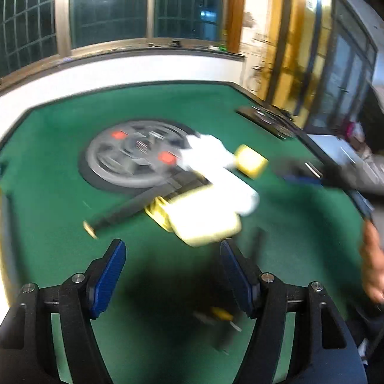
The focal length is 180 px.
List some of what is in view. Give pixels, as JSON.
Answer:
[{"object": "yellow-edged tray", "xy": [0, 225]}]

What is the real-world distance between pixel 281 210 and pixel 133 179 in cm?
22.3

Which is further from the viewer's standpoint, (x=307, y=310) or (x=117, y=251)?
(x=117, y=251)

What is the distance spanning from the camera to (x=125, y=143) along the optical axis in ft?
1.016

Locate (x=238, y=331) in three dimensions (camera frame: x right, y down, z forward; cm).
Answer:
(5.0, 13.5, 13.7)

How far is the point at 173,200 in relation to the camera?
0.204m

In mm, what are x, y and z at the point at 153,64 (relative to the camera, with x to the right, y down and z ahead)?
(-236, -884, 1013)

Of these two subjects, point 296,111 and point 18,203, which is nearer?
point 18,203

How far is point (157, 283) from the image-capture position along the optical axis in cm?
16.3

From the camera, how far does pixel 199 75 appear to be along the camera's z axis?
1181mm

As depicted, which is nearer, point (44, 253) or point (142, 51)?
point (44, 253)

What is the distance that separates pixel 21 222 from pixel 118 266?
215mm

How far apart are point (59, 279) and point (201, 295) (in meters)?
0.154

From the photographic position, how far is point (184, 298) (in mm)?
156

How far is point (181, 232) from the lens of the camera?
18.0cm

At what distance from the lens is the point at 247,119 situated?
44.4 centimetres

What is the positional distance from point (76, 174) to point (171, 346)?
27.0 centimetres

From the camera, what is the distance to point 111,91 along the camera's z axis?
52.1 cm
